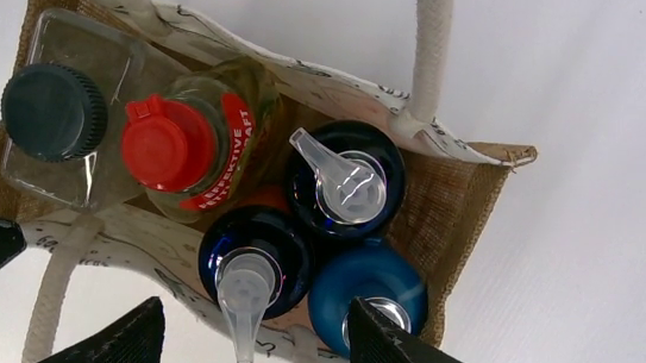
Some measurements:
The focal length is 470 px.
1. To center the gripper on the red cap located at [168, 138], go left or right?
left
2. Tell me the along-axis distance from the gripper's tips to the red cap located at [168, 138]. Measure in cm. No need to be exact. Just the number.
4
